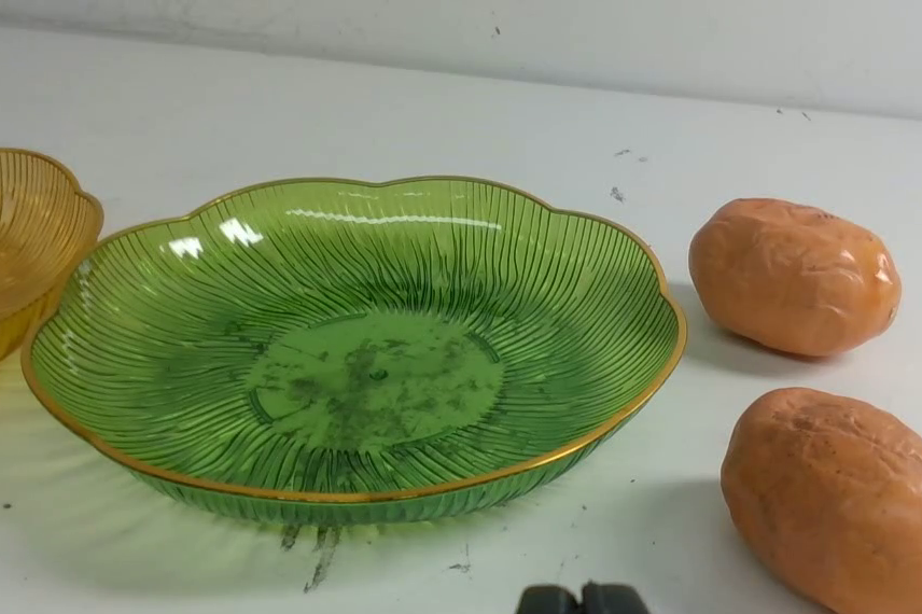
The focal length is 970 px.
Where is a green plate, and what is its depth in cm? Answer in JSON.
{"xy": [159, 324], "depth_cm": 41.2}
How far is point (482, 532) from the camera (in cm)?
33.8
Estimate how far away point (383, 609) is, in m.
0.31
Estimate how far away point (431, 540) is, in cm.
33.4
